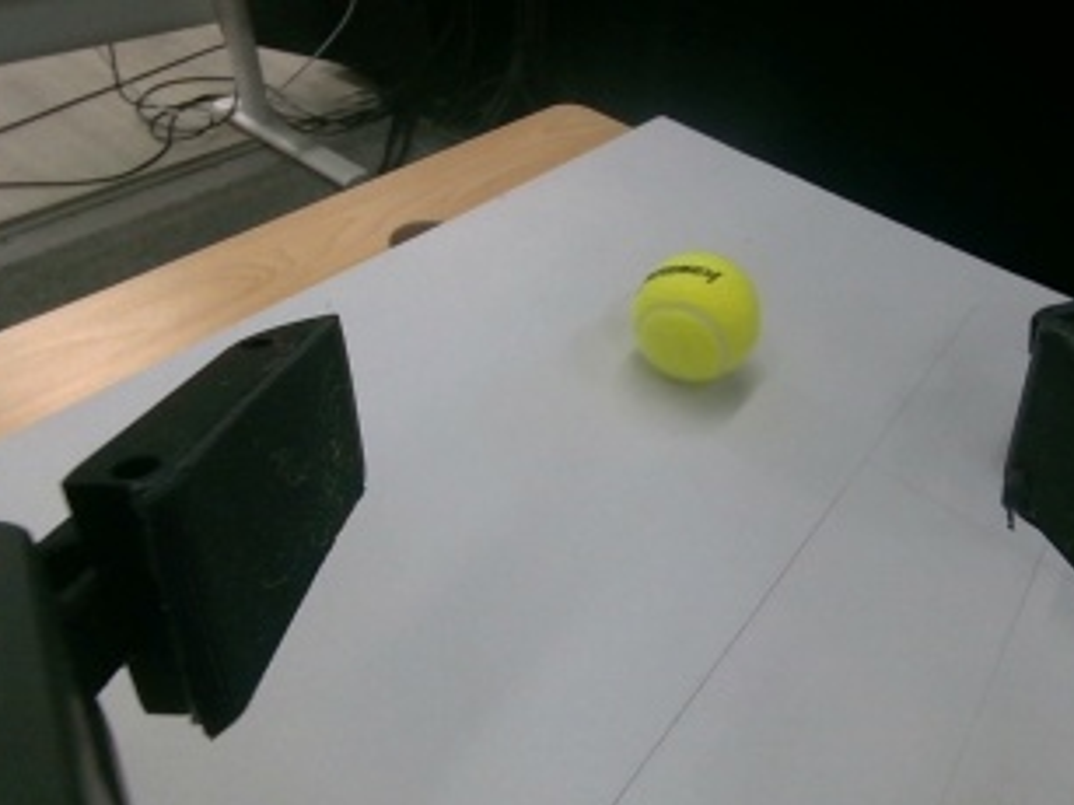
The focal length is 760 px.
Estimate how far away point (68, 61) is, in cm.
203.9
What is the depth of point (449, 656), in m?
0.28
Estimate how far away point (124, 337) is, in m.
0.41
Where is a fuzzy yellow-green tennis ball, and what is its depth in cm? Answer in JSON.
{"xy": [694, 306], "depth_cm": 36.8}
